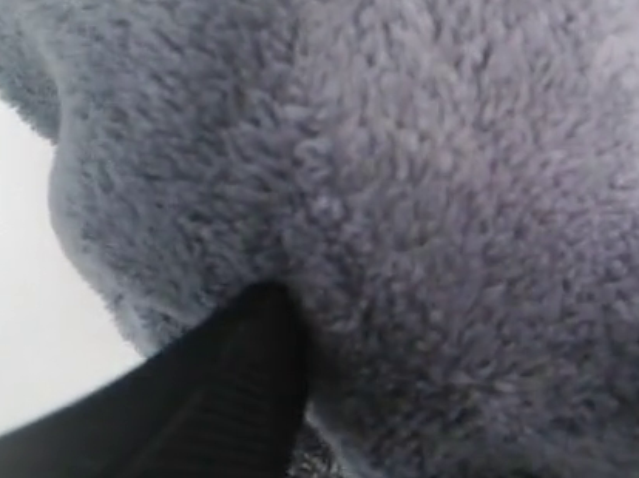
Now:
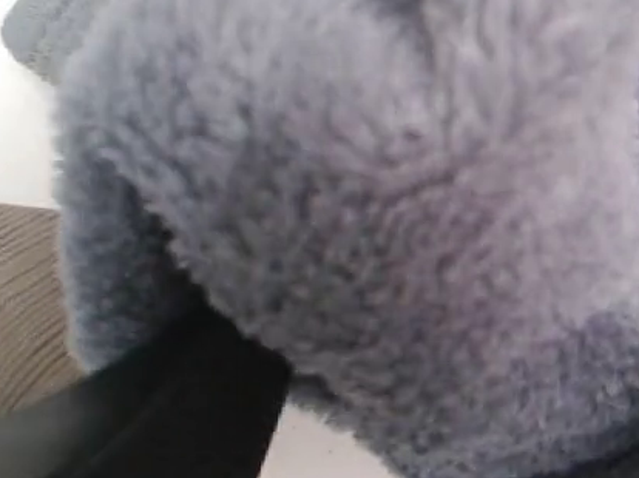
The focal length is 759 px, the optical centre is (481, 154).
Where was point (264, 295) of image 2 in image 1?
moved
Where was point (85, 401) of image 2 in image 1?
on the gripper
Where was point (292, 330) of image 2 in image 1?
moved
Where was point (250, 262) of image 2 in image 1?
moved
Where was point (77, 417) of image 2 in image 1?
on the gripper
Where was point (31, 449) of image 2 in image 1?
on the gripper
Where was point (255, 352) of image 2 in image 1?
on the gripper
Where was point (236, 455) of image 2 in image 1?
on the gripper
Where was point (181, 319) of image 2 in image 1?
on the gripper
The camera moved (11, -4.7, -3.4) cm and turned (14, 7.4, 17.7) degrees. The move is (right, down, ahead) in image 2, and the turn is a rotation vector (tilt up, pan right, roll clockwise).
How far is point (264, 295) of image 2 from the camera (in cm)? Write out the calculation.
In image 1: it moved, so can't triangulate
Estimated depth: about 8.4 cm
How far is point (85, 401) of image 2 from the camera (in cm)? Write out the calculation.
In image 1: it moves with the camera, so can't triangulate
Estimated depth: about 7.7 cm
